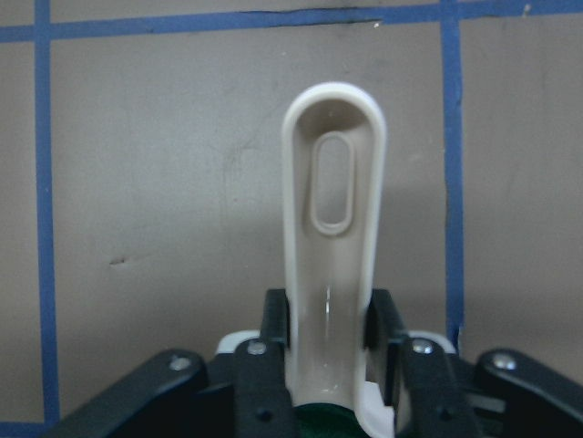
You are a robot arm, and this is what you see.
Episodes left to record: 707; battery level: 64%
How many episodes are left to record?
707 episodes
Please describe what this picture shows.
The picture shows a dark gripper around a pale, elongated object with a rounded end and an oval slot, above a greyish surface marked with strips of blue tape.
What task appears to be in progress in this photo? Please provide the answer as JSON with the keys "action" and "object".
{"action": "gripping or holding", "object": "pale item with an elongated, rounded end containing an oval slot"}
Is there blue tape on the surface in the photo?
Yes, there is.
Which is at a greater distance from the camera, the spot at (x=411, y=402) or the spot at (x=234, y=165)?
the spot at (x=234, y=165)
